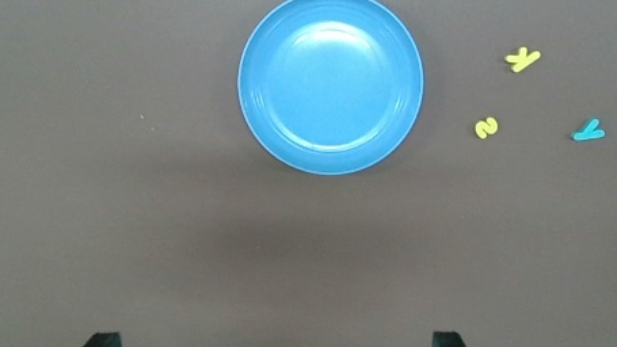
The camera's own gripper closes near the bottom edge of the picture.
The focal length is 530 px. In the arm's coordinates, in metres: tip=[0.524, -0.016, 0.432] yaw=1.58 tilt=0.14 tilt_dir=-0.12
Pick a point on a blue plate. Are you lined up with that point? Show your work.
Blue plate: pixel (330, 71)
Going straight down, the gripper lands at: (309, 115)
Offset right in the image ≈ 0.023 m
Offset up in the image ≈ 0.048 m
Image right, in the arm's axes = (cos(yaw), sin(yaw)) = (cos(1.58), sin(1.58)) = (-0.009, 1.000)
Image up, in the arm's axes = (-sin(yaw), cos(yaw)) = (-1.000, -0.009)
Move = offset right × image right + offset up × image up = 0.023 × (-0.009, 1.000) + 0.048 × (-1.000, -0.009) = (-0.048, 0.023) m
Goal = tip + move = (0.524, -0.016) + (-0.048, 0.023) = (0.476, 0.007) m
Distance to move = √((-0.048)² + 0.023²) = 0.053 m
Lined up (within 0.02 m)? 0.053 ≥ 0.02, so no
